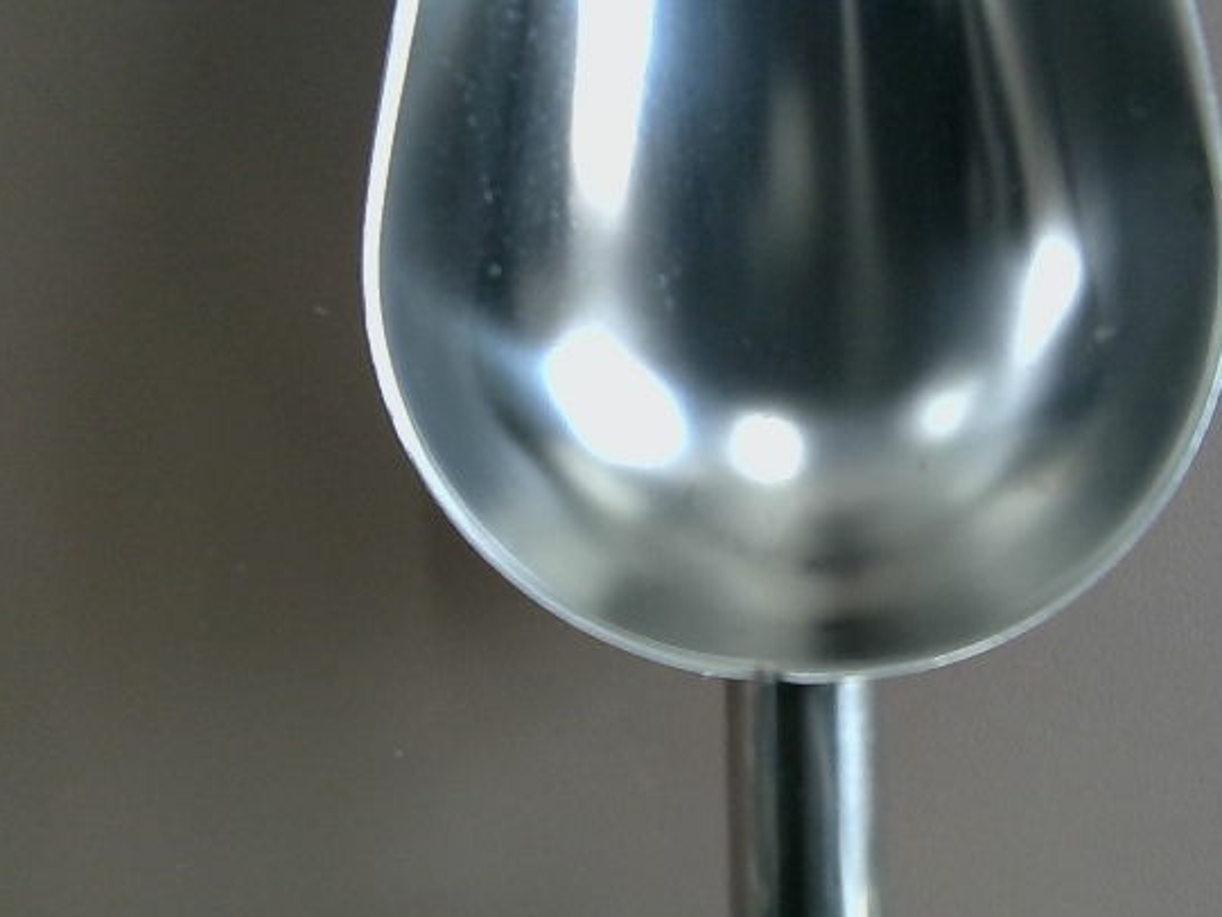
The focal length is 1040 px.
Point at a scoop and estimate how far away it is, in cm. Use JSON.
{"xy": [802, 247], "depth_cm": 14.3}
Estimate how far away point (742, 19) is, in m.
0.143
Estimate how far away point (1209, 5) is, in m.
0.161
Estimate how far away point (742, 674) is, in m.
0.114
